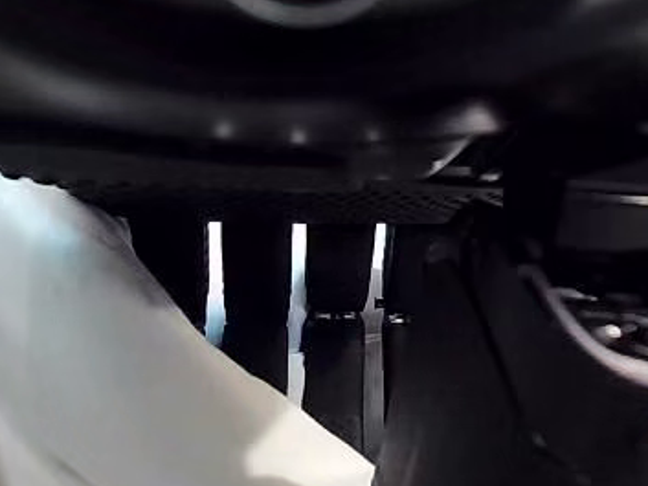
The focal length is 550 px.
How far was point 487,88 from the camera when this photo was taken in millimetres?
52

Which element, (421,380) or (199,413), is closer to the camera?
(421,380)

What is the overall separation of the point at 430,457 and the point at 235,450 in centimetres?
4.7

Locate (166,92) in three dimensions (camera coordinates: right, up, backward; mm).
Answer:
(-15, 14, -53)

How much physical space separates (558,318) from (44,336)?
0.339 feet

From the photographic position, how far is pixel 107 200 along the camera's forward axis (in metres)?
0.093

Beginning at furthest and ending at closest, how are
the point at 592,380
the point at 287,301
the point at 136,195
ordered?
the point at 287,301, the point at 136,195, the point at 592,380

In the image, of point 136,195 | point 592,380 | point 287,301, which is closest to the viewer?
point 592,380

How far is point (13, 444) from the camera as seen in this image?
11.4cm

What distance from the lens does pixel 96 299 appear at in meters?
0.105

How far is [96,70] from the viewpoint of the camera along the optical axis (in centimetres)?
5.2

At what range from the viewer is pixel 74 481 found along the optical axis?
0.108m

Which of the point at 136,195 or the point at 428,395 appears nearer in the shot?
the point at 428,395

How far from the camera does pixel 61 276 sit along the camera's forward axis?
0.110 meters

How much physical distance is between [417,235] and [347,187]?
0.117ft

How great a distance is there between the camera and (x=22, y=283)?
0.116 meters

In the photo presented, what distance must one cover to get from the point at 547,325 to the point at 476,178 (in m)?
0.022

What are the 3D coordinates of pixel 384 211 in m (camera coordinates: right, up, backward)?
(0.009, 0.004, -0.083)

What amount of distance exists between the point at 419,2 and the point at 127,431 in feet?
0.292

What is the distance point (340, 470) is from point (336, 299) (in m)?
0.041

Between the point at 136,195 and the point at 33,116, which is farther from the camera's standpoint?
the point at 136,195

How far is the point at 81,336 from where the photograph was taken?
0.351 ft

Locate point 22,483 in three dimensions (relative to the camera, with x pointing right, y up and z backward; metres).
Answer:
(-0.066, -0.053, -0.112)
